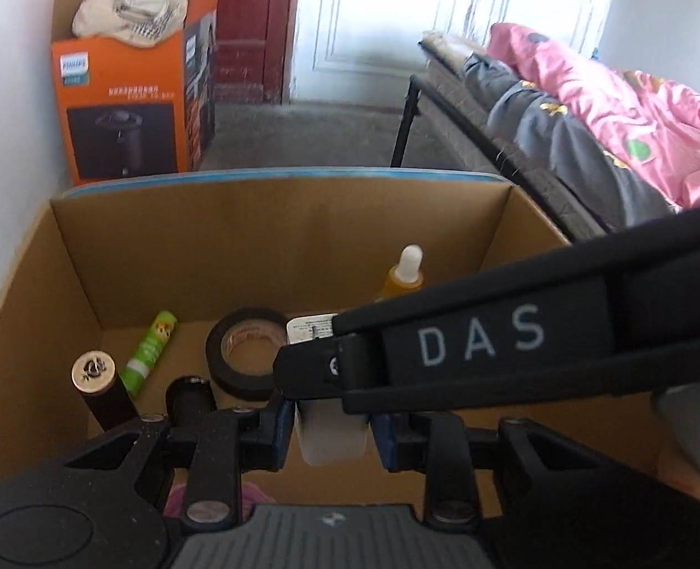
Pixel (47,206) is at a depth of 188 millimeters.
Pixel (516,482) is at a depth of 75 millimeters.
Pixel (399,67) is at a depth of 1842 millimeters.
Pixel (42,474) is at a depth of 57 millimeters.
Pixel (90,485) is at a depth of 58 millimeters.
